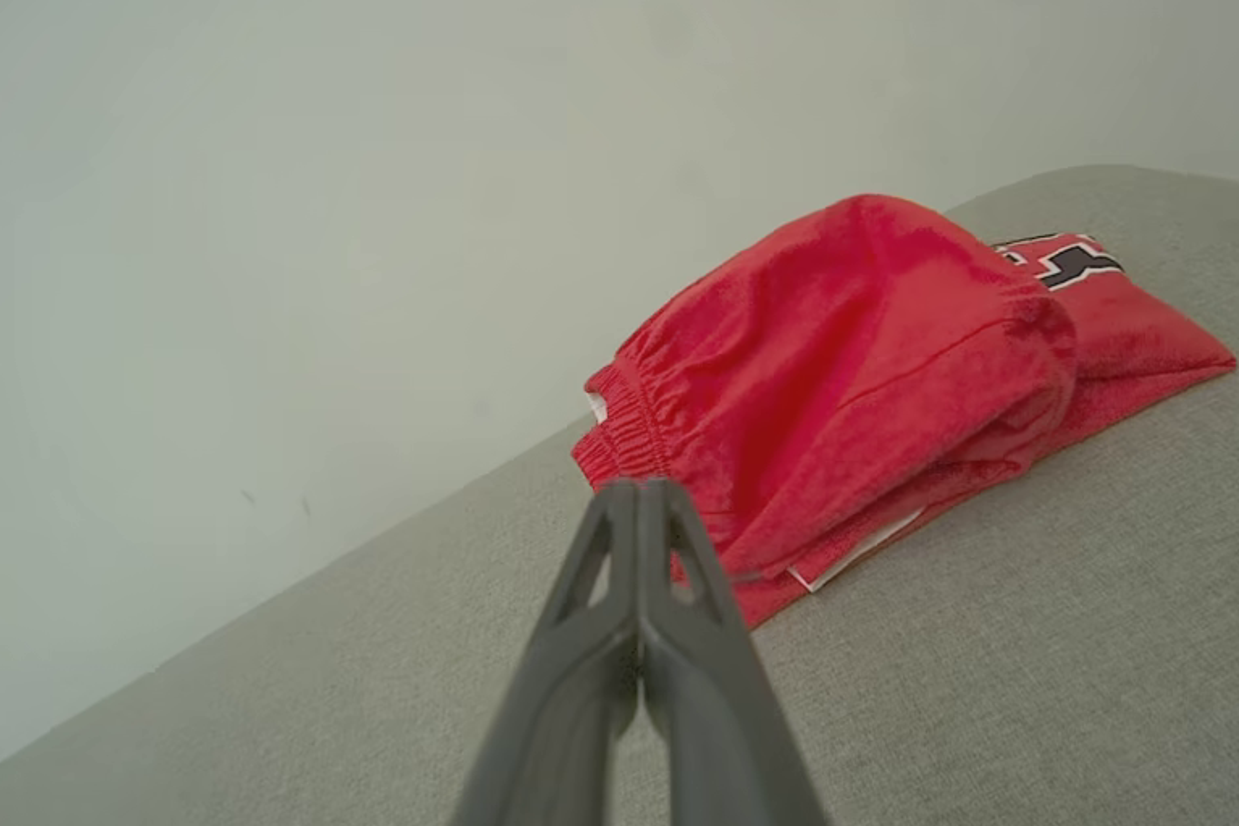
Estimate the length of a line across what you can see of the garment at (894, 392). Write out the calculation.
Real size ≈ 14.2 cm
Endpoints: (800, 219), (954, 503)
Apparent size = √((954 − 800)² + (503 − 219)²) = 323 px
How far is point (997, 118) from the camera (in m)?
0.571
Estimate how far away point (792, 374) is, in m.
0.333
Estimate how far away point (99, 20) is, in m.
0.503
